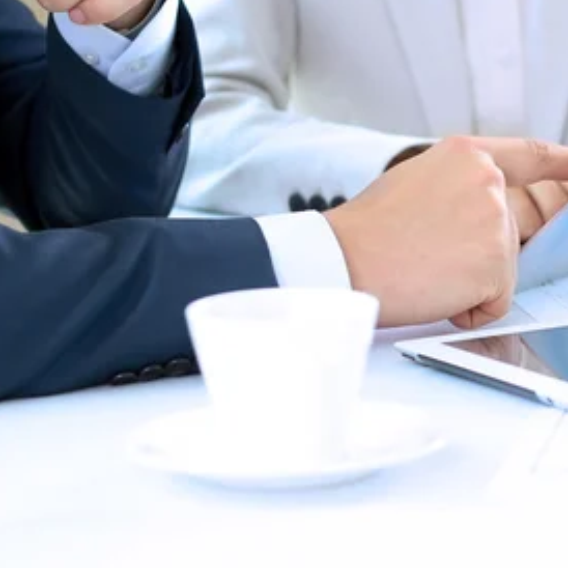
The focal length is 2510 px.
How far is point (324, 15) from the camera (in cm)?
192.7
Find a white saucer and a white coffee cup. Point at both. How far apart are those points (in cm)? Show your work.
White saucer: pixel (262, 473), depth ≈ 95.7 cm
White coffee cup: pixel (285, 367), depth ≈ 96.8 cm
Gap across the image ≈ 4.0 cm
Depth gap = 96.8 − 95.7 = 1.1 cm
Total distance = √(gap across the image² + depth gap²) = √(4.0² + 1.1²) = 4.1 cm
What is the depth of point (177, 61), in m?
1.411
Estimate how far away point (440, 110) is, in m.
1.928
